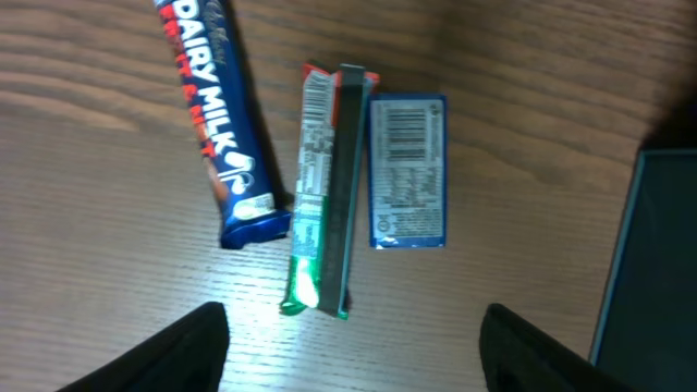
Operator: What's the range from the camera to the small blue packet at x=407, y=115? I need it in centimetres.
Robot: I'd say 17.2 centimetres.
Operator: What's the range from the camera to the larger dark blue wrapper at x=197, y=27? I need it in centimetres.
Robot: I'd say 16.5 centimetres.
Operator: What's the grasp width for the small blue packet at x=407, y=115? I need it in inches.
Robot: Maybe 1.5 inches.
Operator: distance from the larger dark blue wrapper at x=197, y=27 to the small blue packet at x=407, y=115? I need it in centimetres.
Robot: About 10.7 centimetres apart.
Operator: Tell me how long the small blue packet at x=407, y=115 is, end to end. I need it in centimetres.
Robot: 7.6 centimetres.
